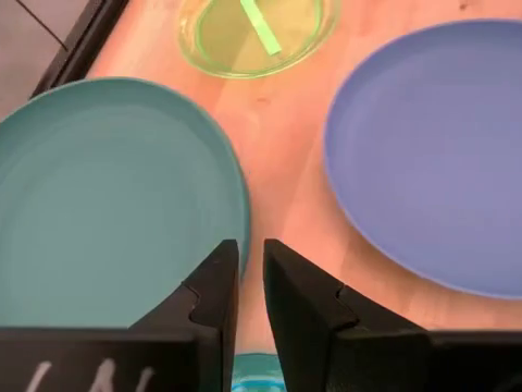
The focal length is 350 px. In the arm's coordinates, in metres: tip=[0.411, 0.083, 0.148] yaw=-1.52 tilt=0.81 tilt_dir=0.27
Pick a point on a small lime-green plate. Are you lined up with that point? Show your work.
Small lime-green plate: at (253, 32)
Where the gripper would land if lowered straight down: (281, 316)
Offset right in the image ≈ -0.005 m
Offset up in the image ≈ 0.267 m
Image right, in the arm's axes = (cos(yaw), sin(yaw)) = (cos(-1.52), sin(-1.52)) = (0.051, -0.999)
Image up, in the arm's axes = (-sin(yaw), cos(yaw)) = (0.999, 0.051)
Move = offset right × image right + offset up × image up = -0.005 × (0.051, -0.999) + 0.267 × (0.999, 0.051) = (0.266, 0.019) m
Target = tip + move = (0.411, 0.083) + (0.266, 0.019) = (0.677, 0.102) m
Length of the move = √(0.266² + 0.019²) = 0.267 m
Lined up (within 0.02 m)? 0.267 ≥ 0.02, so no
